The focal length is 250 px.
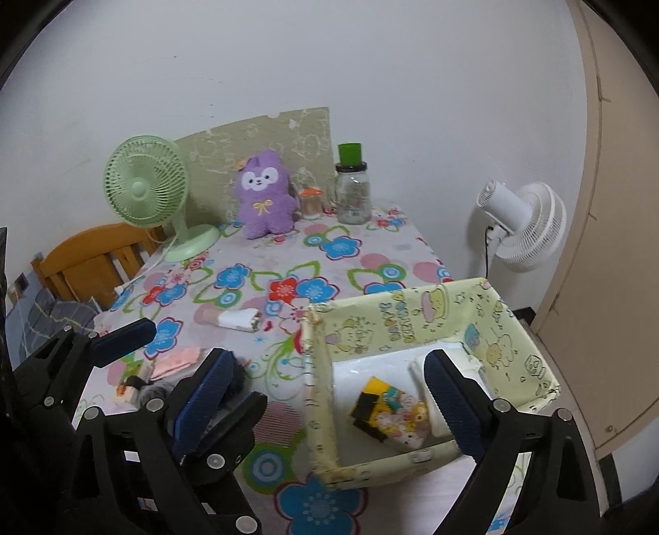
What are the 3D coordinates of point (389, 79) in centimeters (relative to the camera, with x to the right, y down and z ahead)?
(16.0, -52.8, 48.9)

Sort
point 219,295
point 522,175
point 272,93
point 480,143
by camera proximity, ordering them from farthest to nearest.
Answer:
point 522,175
point 480,143
point 272,93
point 219,295

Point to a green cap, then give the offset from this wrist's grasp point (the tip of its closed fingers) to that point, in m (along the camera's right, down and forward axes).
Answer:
(350, 155), offset (0.048, -0.310, 0.369)

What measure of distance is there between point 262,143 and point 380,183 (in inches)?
13.45

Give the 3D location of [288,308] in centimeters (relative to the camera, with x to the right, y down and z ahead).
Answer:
(-5.9, 4.0, 38.3)

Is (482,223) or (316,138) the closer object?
(316,138)

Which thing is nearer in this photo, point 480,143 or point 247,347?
point 247,347

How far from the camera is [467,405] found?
70 millimetres

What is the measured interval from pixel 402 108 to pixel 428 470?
732 millimetres

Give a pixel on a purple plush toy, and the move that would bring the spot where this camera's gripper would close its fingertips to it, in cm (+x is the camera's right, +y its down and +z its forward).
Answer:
(265,195), offset (-14.5, -23.8, 42.3)

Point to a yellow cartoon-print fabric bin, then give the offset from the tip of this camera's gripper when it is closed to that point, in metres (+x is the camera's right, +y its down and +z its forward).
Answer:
[415,325], offset (0.093, 0.010, 0.128)

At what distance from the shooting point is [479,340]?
239 millimetres

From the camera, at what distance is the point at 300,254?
19.81 inches

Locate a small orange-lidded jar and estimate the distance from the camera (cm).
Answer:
(309, 203), 61.1 cm

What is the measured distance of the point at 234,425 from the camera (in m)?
0.090

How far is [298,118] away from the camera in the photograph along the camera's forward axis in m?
0.552

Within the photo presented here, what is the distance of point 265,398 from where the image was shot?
0.116 m

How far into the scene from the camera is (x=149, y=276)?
512 mm

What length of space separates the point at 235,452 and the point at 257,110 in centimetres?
69.1

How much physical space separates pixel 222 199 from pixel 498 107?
899 millimetres

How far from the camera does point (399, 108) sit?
0.541 meters

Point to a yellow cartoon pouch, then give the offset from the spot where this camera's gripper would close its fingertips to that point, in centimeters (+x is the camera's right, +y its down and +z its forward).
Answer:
(389,409), offset (5.6, 8.0, 7.8)

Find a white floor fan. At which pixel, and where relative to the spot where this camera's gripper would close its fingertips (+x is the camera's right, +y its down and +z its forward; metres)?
(521, 224), offset (0.539, -0.199, 0.415)
